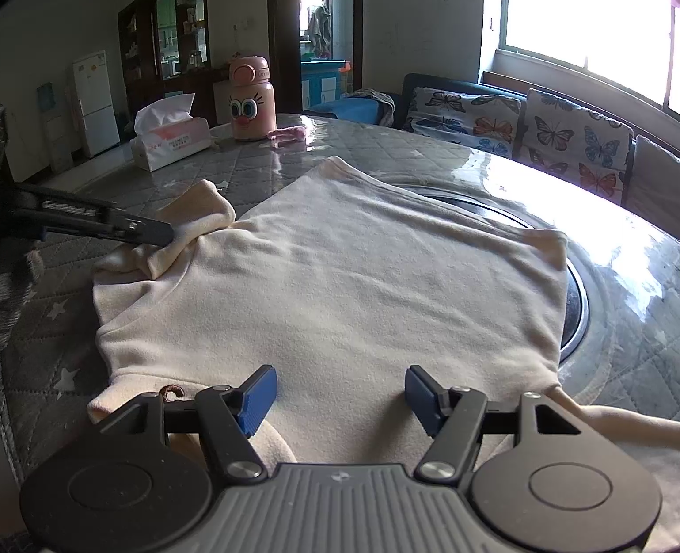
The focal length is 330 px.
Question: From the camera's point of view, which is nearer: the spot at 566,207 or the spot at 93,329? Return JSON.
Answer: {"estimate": "spot at 93,329"}

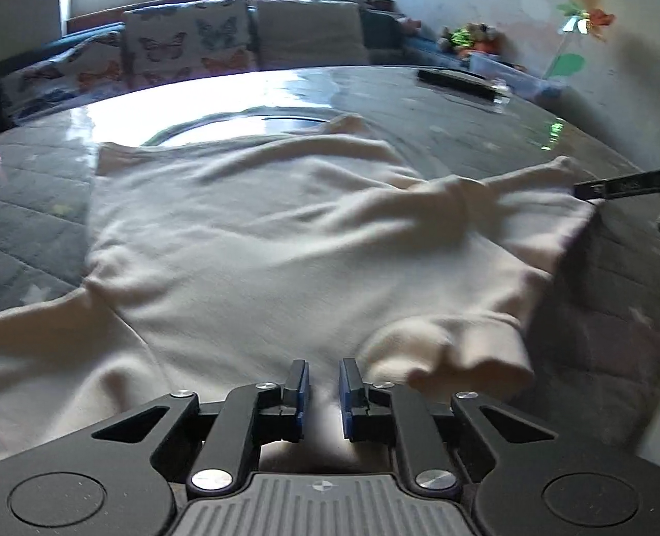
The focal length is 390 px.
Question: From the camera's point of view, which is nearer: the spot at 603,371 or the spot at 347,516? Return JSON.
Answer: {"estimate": "spot at 347,516"}

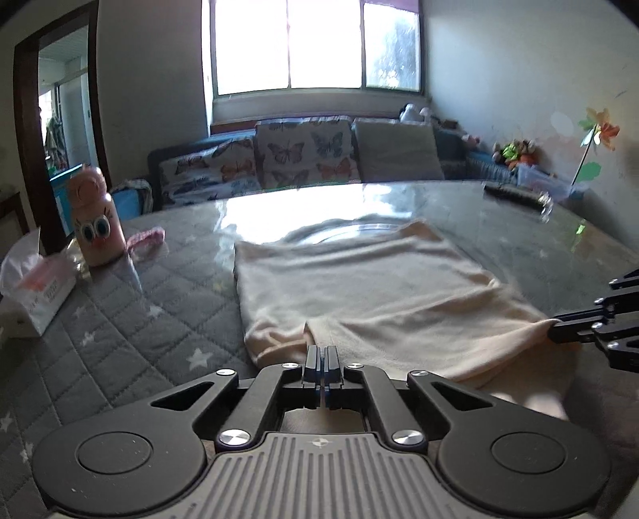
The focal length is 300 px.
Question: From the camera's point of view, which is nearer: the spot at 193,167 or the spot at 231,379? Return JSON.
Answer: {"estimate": "spot at 231,379"}

